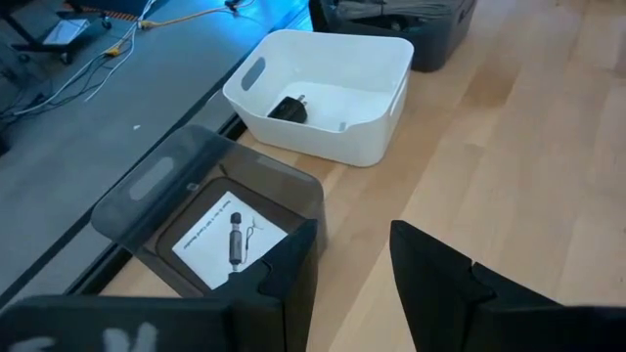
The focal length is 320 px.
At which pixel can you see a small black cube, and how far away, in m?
[286, 110], 0.388 m

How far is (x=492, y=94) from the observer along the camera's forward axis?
0.385 meters

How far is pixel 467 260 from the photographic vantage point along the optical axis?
0.242 ft

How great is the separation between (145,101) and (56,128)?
25.74 inches

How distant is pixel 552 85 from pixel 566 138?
3.33 inches

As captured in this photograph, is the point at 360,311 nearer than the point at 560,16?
Yes

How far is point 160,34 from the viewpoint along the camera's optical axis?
2.628 meters

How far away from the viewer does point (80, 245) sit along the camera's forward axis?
1.520m

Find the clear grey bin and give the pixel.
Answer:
(210, 199)

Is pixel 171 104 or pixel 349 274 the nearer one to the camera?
pixel 349 274

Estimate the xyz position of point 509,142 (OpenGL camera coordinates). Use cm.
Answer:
(21.0, 4.0, -34.1)

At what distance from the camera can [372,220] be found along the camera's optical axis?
1.044 ft

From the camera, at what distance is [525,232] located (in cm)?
28.2

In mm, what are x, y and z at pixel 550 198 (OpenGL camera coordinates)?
(221, -18, -295)

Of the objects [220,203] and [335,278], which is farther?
[220,203]

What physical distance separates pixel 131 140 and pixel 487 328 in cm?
219.5

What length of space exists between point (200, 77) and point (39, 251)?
1.339 meters

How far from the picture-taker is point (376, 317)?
0.265m

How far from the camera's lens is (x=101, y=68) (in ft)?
8.190
